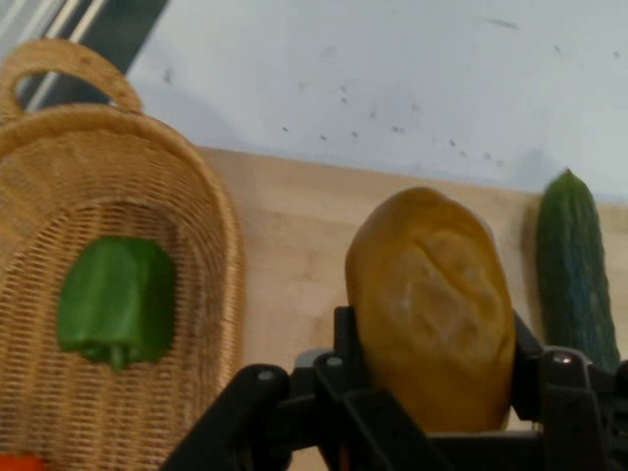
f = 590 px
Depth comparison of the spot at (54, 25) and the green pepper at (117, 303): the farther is the spot at (54, 25).
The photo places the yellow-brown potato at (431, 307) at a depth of 146mm.
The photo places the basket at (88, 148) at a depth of 450mm.
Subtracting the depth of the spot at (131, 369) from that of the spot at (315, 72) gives 78mm.
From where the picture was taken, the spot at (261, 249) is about 446mm away.
